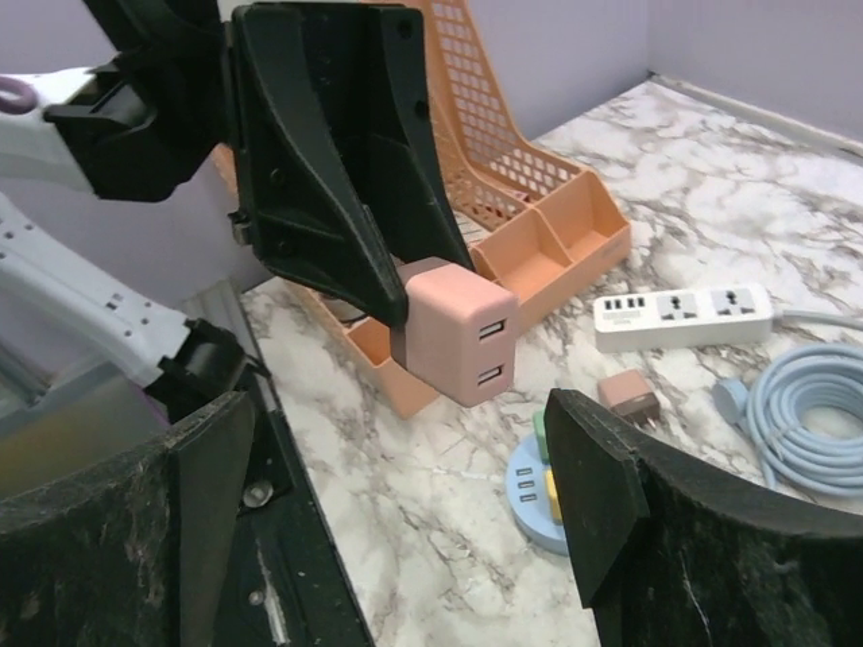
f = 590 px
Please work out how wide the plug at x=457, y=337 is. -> About 3.9 cm
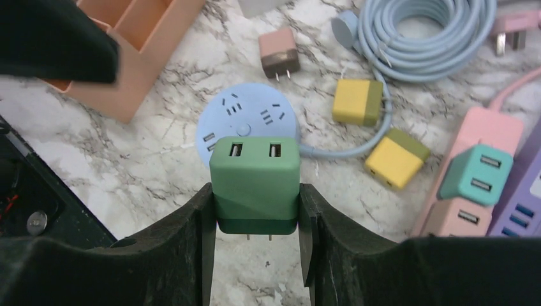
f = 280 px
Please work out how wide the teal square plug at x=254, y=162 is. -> About 3.9 cm
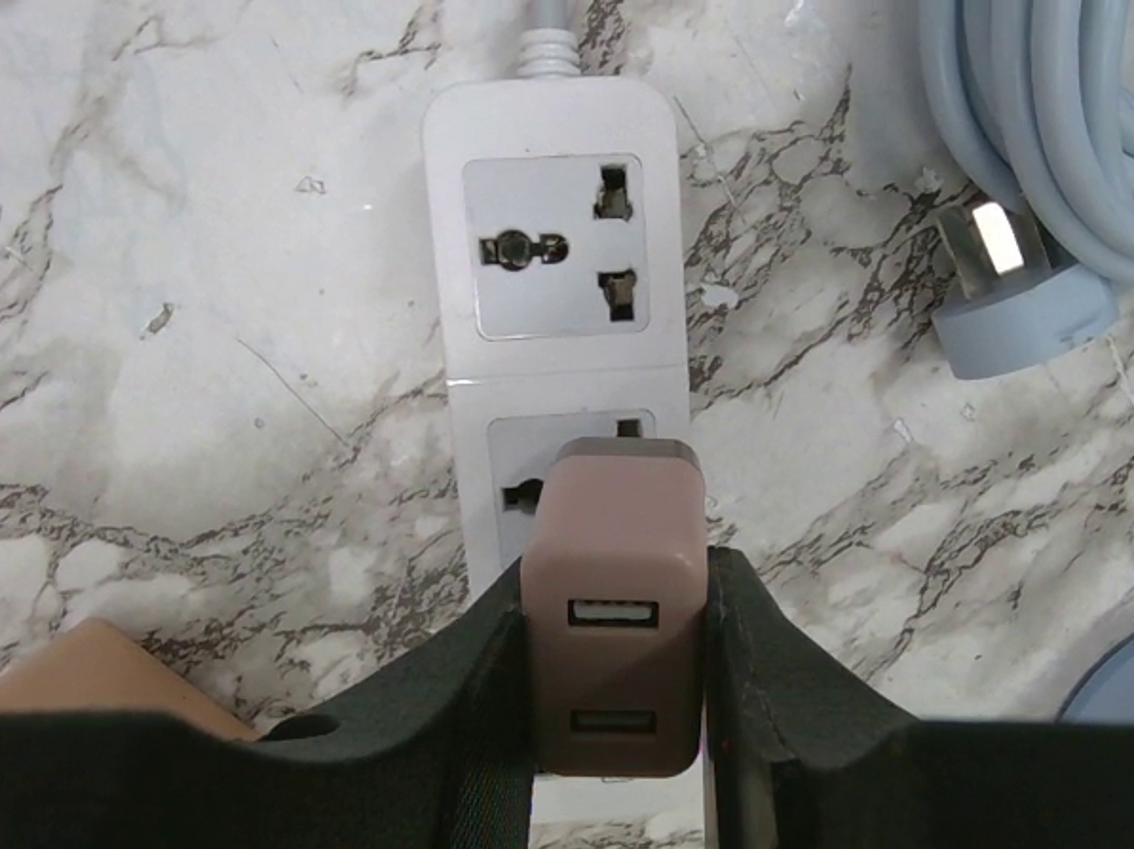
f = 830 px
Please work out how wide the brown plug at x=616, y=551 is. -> About 2.4 cm
